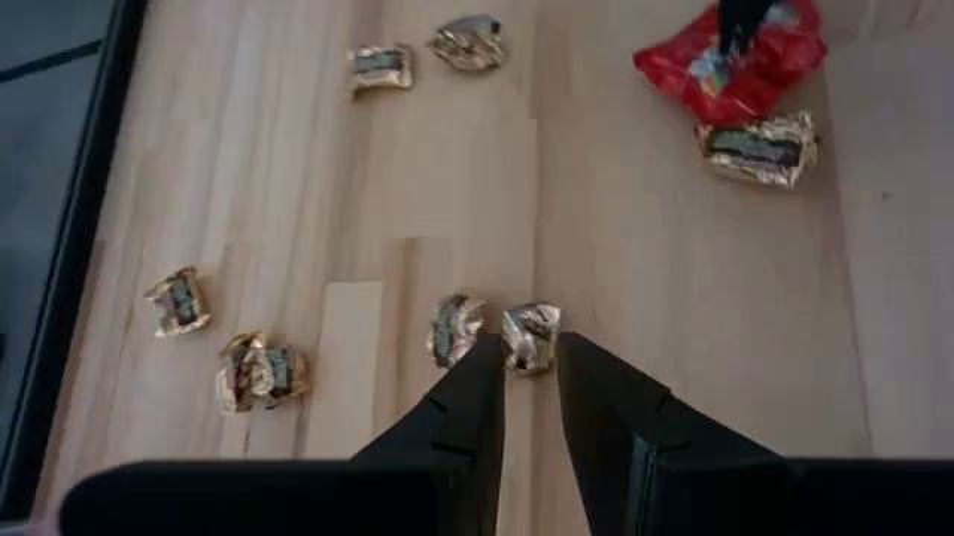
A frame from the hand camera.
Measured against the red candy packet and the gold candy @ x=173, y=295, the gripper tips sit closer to the red candy packet.
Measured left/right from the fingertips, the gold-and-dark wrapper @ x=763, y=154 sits 117 mm right.
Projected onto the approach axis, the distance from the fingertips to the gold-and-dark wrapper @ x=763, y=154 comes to 124 mm.
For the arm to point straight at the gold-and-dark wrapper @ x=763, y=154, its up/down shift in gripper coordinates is 32 mm up.
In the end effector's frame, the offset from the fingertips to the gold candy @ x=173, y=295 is 219 mm left, 71 mm down and 203 mm forward.
